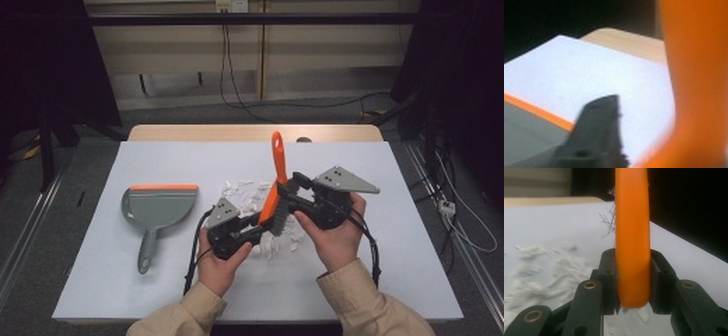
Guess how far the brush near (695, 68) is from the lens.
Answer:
93 millimeters
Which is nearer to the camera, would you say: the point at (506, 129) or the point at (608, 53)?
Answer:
the point at (506, 129)
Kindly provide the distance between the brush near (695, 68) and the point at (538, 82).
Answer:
444 millimeters
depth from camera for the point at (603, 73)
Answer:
516 millimeters
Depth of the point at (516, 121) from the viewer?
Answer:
435 millimeters
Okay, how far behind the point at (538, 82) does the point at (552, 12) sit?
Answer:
556 millimeters
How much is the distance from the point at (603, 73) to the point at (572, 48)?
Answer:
104 millimeters
